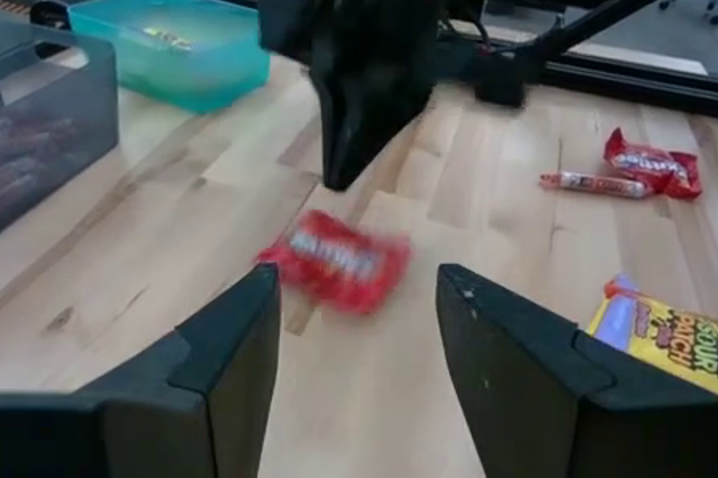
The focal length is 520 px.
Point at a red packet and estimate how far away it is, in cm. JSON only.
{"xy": [335, 261], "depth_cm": 30.9}
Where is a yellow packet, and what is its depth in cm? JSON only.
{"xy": [686, 342], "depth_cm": 27.2}
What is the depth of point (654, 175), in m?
0.411
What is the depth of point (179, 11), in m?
0.586
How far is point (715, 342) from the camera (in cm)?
27.2
